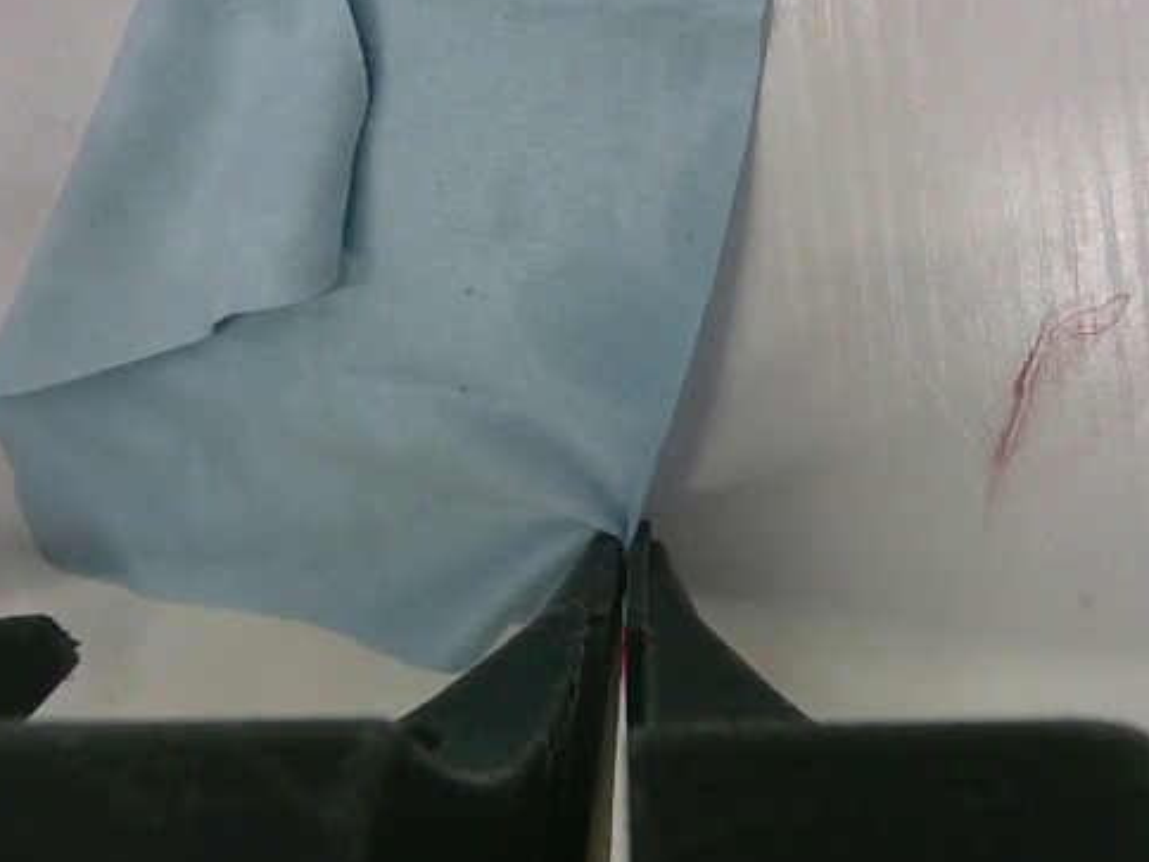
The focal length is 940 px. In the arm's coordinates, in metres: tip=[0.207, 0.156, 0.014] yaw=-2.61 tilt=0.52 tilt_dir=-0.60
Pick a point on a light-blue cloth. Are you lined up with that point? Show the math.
Light-blue cloth: pixel (340, 352)
Going straight down, the gripper lands at: (631, 559)
Gap right in the picture ≈ -0.045 m
Gap up in the picture ≈ 0.034 m
Picture right, in the arm's axes = (cos(yaw), sin(yaw)) = (cos(-2.61), sin(-2.61)) = (-0.862, -0.507)
Picture up, in the arm's axes = (-sin(yaw), cos(yaw)) = (0.507, -0.862)
Move = gap right × picture right + gap up × picture up = -0.045 × (-0.862, -0.507) + 0.034 × (0.507, -0.862) = (0.056, -0.006) m
Goal = tip + move = (0.207, 0.156) + (0.056, -0.006) = (0.263, 0.150) m
Distance to move = √(0.056² + (-0.006)²) = 0.056 m
Lined up (within 0.02 m)? 0.056 ≥ 0.02, so no
